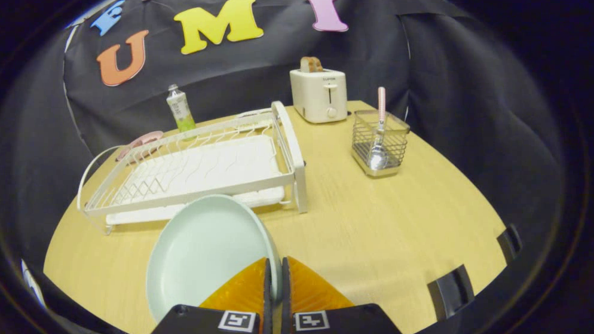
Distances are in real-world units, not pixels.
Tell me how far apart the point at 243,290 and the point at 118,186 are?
0.493m

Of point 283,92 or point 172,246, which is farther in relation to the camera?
point 283,92

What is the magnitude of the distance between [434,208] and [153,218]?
0.424 m

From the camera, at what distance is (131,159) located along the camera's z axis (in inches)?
14.18

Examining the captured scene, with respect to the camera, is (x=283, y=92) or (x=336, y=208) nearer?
(x=336, y=208)

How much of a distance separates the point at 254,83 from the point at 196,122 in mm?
316

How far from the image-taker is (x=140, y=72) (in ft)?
1.701

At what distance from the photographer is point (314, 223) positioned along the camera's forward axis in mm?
223

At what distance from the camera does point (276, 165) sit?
0.343m

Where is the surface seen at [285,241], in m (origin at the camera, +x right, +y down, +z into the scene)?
(-0.011, 0.095, 0.200)

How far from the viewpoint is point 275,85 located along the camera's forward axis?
725 mm

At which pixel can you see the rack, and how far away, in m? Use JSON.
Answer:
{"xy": [201, 167], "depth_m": 0.356}

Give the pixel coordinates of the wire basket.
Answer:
[380, 143]

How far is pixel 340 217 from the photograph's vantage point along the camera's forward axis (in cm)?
22.9

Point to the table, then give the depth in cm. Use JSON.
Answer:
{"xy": [369, 245], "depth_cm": 18.8}

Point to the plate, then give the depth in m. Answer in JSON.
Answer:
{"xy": [204, 252], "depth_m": 0.177}

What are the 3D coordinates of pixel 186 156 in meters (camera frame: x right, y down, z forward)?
(-0.265, -0.034, 0.410)

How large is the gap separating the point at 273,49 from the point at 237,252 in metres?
0.794

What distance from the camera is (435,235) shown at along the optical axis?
18.3 cm

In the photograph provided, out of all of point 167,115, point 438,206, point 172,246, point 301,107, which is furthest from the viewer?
point 167,115

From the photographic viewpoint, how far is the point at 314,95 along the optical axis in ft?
1.531
